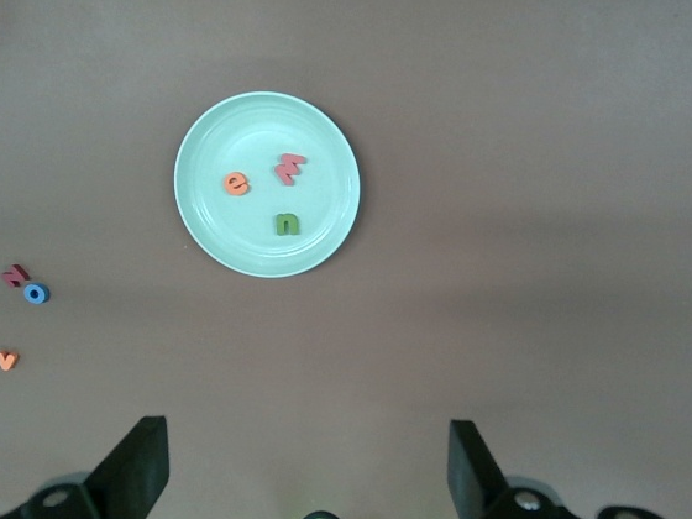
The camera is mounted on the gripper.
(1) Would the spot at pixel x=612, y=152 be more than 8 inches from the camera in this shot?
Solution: yes
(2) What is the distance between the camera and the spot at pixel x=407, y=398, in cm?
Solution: about 61.0 centimetres
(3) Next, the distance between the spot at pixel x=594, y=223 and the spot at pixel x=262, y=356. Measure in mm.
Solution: about 422 millimetres
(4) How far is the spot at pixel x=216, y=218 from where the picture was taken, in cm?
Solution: about 54.0 centimetres
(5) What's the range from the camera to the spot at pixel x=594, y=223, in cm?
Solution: about 53.7 centimetres
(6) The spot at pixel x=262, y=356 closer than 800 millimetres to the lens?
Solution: yes
